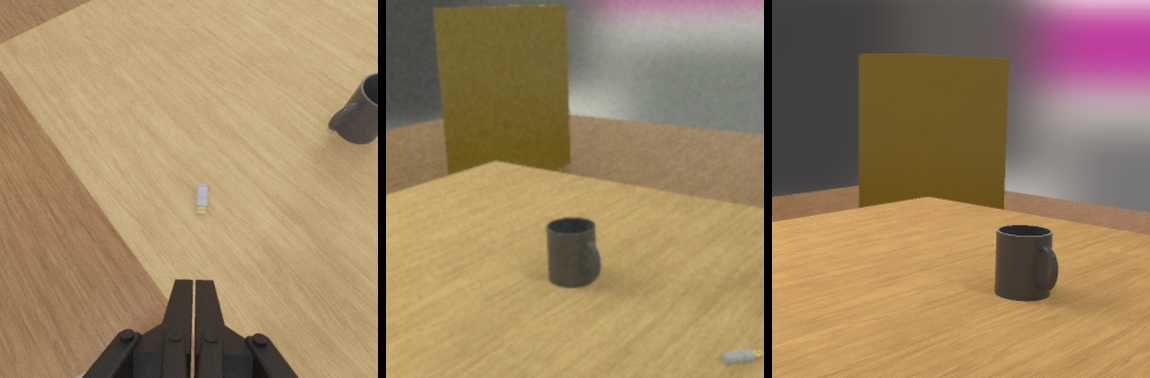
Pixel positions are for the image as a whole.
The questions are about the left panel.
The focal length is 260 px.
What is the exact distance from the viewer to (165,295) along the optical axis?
1.166 ft

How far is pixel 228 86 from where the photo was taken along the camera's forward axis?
50.6 centimetres

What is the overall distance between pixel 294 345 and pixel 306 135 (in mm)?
322

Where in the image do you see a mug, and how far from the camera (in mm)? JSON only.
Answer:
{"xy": [369, 113], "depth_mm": 386}

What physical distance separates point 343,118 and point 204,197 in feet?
0.875

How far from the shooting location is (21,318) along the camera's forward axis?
41.08 inches

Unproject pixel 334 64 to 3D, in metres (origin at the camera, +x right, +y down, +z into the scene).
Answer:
(0.289, -0.248, 0.521)

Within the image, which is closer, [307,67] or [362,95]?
[362,95]

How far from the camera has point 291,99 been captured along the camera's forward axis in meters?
0.488

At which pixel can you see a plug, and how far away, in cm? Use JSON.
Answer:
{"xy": [202, 198], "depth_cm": 40.1}

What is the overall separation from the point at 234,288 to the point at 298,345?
10.0 cm

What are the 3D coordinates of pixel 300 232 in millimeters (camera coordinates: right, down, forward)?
(165, 64, 385)

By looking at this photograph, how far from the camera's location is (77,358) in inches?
38.66

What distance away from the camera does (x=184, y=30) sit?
0.576m

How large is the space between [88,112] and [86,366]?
3.116 ft

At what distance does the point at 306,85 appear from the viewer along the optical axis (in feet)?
1.642

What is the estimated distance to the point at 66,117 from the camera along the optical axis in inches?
19.17
